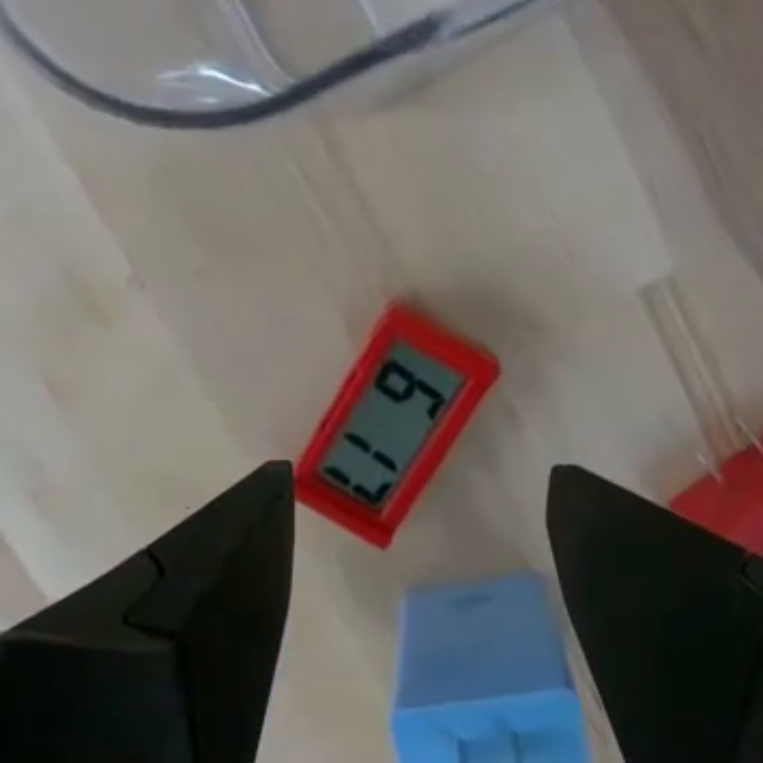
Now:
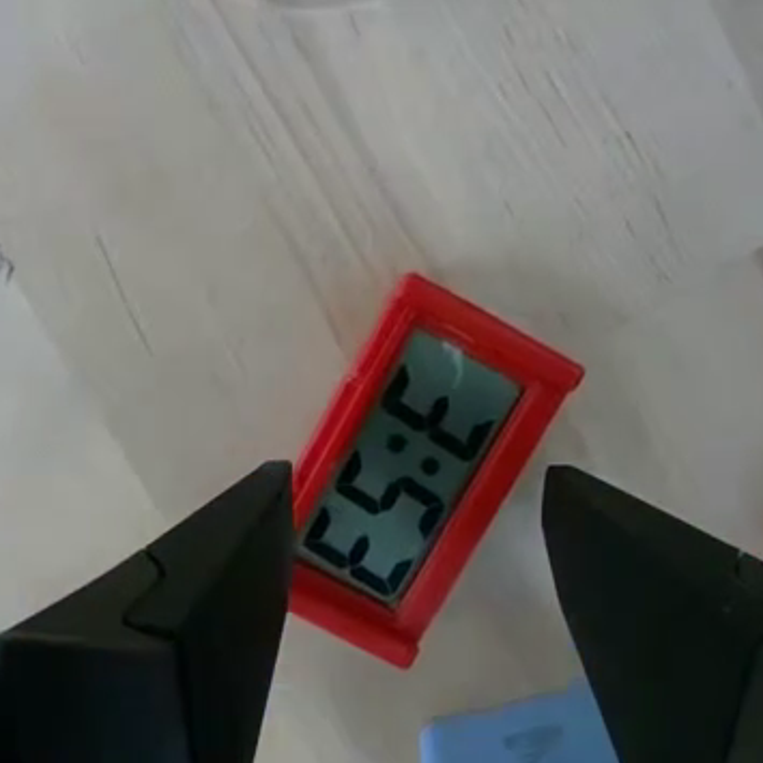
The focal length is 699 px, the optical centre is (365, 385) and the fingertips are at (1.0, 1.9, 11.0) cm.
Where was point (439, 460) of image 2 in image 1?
[409, 421]
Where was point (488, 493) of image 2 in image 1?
[440, 442]
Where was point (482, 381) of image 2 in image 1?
[439, 373]
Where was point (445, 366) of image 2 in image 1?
[415, 363]
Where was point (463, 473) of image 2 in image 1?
[424, 430]
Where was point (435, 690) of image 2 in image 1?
[407, 565]
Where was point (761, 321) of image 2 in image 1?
[642, 335]
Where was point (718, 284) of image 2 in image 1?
[611, 310]
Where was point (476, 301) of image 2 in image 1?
[437, 320]
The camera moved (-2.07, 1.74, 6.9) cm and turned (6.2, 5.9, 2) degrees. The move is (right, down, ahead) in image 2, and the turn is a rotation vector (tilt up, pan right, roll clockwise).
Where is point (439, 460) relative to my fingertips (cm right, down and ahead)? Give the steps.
In image 1: (409, 421)
Lens distortion: small
Without the rotation = (409, 421) rotated by (-6.2, -5.9, -2) degrees = (340, 497)
Parallax in x = 340 - 439 = -99 px
Pixels from centre = 340 - 365 = -25 px
Depth = (focal length * move right - pixels from centre * move ahead) / parallax = (699 * (-2.07) - (-25) * 6.9) / (-99) = (-1446.93 - (-172.5)) / (-99) = -1274.43 / (-99) = 12.9 cm
Right of the camera = (x - centre x) * depth / focal length = (439 - 365) * 12.9 / 699 = 1.4 cm
Down from the camera = (y - centre y) * depth / focal length = (460 - 385) * 12.9 / 699 = 1.4 cm
From the fingertips = (right, down, depth) - fingertips = (1.4, 1.4, 12.9) - (1.0, 1.9, 11.0) = (0.4, -0.5, 1.9) cm
Would closing now pinch that exact spot? no
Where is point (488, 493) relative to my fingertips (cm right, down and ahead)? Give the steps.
In image 1: (440, 442)
Lens distortion: small
Without the rotation = (440, 442) rotated by (-6.2, -5.9, -2) degrees = (372, 517)
Parallax in x = 372 - 488 = -116 px
Pixels from centre = 372 - 365 = 7 px
Depth = (focal length * move right - pixels from centre * move ahead) / parallax = (699 * (-2.07) - 7 * 6.9) / (-116) = (-1446.93 - 48.3) / (-116) = -1495.23 / (-116) = 12.9 cm
Right of the camera = (x - centre x) * depth / focal length = (488 - 365) * 12.9 / 699 = 2.3 cm
Down from the camera = (y - centre y) * depth / focal length = (493 - 385) * 12.9 / 699 = 2.0 cm
From the fingertips = (right, down, depth) - fingertips = (2.3, 2.0, 12.9) - (1.0, 1.9, 11.0) = (1.3, 0.1, 1.9) cm
Would closing now pinch that exact spot? no
